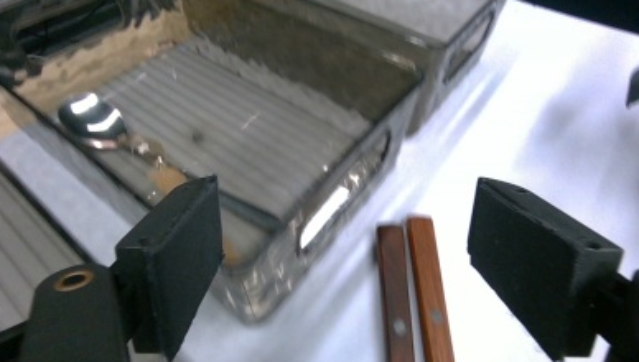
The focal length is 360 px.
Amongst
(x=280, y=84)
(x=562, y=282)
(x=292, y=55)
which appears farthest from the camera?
(x=280, y=84)

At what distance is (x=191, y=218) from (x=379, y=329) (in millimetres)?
145

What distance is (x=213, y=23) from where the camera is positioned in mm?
292

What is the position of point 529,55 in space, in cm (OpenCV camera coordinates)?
(20.8, -12.5, 35.3)

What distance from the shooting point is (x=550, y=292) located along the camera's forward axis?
71 millimetres

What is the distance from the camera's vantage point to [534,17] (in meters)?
0.397

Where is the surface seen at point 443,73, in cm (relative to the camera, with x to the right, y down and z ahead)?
(8.6, -7.5, 24.7)

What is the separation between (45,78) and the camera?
10.61 inches

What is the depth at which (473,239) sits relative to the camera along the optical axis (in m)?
0.095

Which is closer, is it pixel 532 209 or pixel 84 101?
pixel 532 209

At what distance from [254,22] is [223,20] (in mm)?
36

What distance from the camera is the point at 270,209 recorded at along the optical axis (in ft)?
0.757

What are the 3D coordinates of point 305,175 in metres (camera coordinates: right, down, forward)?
(-0.010, -0.004, 0.249)

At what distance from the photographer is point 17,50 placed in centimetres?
24.8

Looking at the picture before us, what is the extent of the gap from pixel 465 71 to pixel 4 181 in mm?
357

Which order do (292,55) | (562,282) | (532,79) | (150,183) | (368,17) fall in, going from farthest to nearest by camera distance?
(368,17) > (532,79) > (292,55) > (150,183) > (562,282)

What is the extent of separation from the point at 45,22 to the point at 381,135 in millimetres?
258

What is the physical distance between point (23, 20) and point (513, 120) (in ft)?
1.226

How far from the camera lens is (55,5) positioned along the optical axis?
0.829 feet

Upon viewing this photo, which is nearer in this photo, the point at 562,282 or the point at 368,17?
the point at 562,282

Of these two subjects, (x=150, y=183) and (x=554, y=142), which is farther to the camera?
(x=554, y=142)

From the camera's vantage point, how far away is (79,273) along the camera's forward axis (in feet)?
0.207

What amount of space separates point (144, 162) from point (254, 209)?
8.6cm
